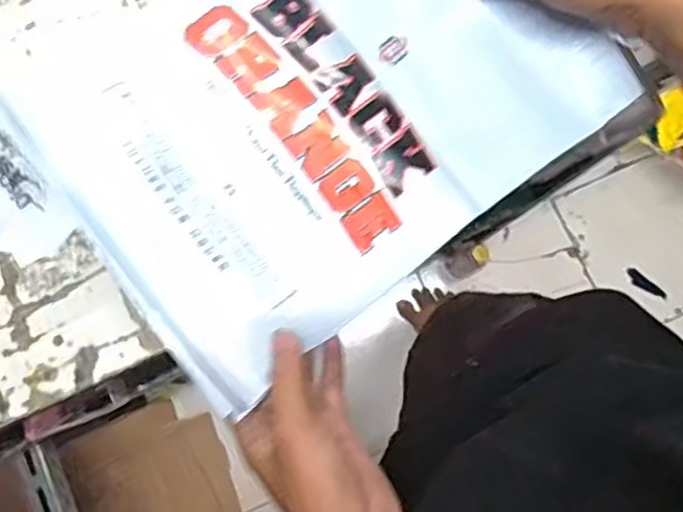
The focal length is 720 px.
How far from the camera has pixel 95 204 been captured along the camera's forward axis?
1.433ft

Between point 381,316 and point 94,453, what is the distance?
23.08 inches

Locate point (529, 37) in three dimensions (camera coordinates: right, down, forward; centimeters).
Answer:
(12.2, -14.3, 45.8)

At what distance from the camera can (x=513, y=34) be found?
0.459m

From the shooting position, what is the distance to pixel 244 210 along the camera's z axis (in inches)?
18.52

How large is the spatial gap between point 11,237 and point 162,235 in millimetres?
223

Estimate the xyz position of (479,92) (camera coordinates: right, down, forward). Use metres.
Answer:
(0.093, -0.111, 0.479)

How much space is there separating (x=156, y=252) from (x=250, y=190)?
0.247 ft

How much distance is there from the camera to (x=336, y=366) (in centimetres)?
47.2

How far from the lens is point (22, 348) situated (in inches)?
23.09

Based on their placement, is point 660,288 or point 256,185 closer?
point 256,185

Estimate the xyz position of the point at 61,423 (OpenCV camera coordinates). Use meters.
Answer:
(-0.322, 0.188, 0.848)

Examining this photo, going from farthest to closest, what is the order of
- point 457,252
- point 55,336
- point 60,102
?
point 457,252, point 55,336, point 60,102

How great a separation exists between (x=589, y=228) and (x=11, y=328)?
3.839ft

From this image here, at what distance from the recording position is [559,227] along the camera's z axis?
1.461m

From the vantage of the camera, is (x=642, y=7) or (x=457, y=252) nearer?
(x=642, y=7)

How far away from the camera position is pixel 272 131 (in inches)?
19.24

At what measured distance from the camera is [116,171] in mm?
447

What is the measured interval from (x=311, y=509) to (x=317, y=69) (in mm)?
277

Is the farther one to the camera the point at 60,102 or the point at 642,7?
the point at 60,102

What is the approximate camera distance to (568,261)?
1452 millimetres

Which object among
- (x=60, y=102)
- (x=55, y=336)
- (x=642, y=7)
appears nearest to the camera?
(x=642, y=7)

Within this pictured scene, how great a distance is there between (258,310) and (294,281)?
0.097 feet
